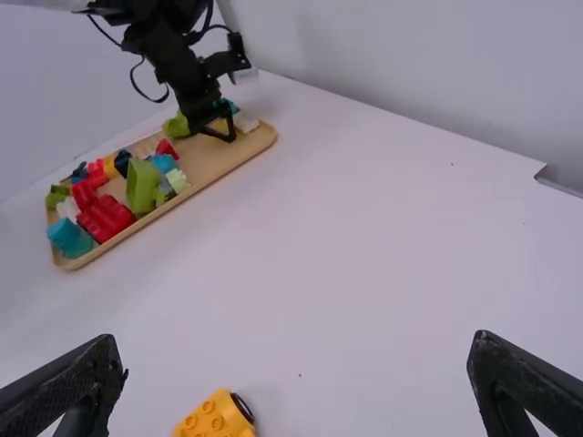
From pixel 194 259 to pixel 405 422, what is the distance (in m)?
0.284

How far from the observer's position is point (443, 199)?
38.5 cm

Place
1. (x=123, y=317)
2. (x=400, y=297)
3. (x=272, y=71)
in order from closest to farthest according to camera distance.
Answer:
1. (x=400, y=297)
2. (x=123, y=317)
3. (x=272, y=71)

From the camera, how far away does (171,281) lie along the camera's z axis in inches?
16.29

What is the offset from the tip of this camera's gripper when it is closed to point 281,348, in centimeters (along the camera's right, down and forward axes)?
(-1.1, 7.7, 22.2)

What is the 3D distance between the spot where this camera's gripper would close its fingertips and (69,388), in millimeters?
52

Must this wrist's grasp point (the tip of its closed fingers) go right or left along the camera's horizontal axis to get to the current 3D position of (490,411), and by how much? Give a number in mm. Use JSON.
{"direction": "right", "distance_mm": 46}

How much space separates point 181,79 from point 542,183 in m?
0.464

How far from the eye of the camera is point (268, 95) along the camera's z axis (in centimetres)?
70.3

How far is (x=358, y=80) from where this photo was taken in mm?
587

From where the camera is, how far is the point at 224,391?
0.911 feet

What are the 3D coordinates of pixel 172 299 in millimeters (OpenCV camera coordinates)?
(-133, 85, 394)

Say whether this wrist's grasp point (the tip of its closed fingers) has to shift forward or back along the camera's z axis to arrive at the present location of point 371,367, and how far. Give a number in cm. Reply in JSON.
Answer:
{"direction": "forward", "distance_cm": 18.9}

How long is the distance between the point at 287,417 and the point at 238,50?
0.504 m

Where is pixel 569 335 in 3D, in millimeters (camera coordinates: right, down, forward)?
(203, 83, 259)

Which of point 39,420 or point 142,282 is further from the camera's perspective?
point 142,282

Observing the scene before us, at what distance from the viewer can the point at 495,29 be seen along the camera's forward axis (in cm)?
36.8

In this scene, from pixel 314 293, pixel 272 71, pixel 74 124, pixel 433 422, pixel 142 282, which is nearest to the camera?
pixel 433 422

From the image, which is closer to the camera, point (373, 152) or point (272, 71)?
point (373, 152)

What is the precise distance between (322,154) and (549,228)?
286mm

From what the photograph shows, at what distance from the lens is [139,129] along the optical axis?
0.754m

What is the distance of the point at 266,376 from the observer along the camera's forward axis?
0.303 m

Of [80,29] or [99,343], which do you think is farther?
[80,29]

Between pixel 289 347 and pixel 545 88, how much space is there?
362 mm

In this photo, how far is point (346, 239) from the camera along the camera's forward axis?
384mm

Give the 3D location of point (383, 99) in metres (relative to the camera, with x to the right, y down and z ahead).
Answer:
(0.143, -0.195, 0.565)

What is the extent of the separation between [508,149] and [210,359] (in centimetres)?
41.4
